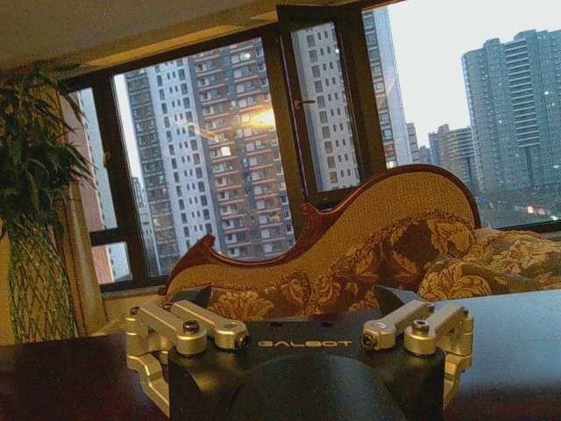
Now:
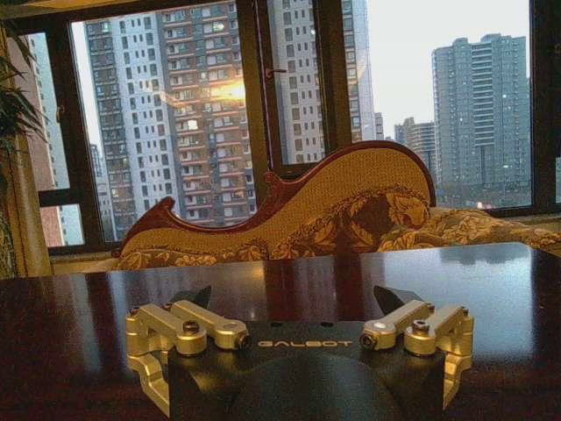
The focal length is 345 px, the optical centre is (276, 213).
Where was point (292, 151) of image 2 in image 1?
[325, 169]
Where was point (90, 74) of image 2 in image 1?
[130, 113]
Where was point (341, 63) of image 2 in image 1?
[368, 78]
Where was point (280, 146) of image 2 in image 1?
[313, 166]
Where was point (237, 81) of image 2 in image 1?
[266, 105]
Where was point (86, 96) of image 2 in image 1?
[127, 135]
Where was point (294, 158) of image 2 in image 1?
[328, 175]
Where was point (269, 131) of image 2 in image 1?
[301, 151]
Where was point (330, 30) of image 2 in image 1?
[354, 46]
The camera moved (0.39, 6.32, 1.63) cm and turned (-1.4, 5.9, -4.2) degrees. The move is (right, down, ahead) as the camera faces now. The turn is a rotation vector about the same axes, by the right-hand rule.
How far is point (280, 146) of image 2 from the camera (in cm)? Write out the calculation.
Same point in image 1: (313, 166)
Lens distortion: small
With the camera's turn undone = (313, 166) rotated by (1.4, -5.9, 4.2) degrees = (281, 159)
Disparity in y = 159 - 146 = 13 px
Pixels from centre = 159 - 213 = -54 px
Depth = (focal length × move down - pixels from centre × move ahead) / disparity = (345 × 6.32 - (-54) × 1.63) / 13 = (2180.4 - (-88.02)) / 13 = 2268.42 / 13 = 174.5 cm
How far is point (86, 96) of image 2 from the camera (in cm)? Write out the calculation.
Same point in image 1: (127, 135)
Lens distortion: small
With the camera's turn undone = (127, 135) rotated by (1.4, -5.9, 4.2) degrees = (89, 109)
Disparity in y = 109 - 96 = 13 px
Pixels from centre = 109 - 213 = -104 px
Depth = (focal length × move down - pixels from centre × move ahead) / disparity = (345 × 6.32 - (-104) × 1.63) / 13 = (2180.4 - (-169.52)) / 13 = 2349.92 / 13 = 180.8 cm
